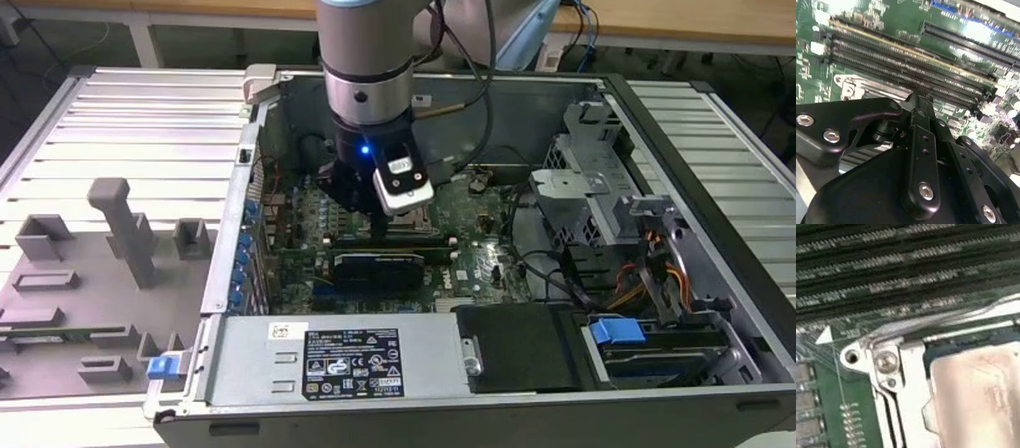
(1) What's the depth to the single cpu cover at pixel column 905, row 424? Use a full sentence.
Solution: The image puts the single cpu cover at pixel column 905, row 424 at a depth of 171 mm.
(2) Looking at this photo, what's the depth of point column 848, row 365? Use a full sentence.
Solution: The camera is separated from point column 848, row 365 by 177 mm.
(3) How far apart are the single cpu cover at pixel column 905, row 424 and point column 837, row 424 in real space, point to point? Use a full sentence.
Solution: The estimated distance from point column 837, row 424 to the single cpu cover at pixel column 905, row 424 is 26 mm.
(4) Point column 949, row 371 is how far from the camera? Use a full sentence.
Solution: Relative to the camera, point column 949, row 371 sits at a depth of 172 mm.
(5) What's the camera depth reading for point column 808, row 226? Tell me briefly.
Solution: Point column 808, row 226 sits 179 mm from the camera.
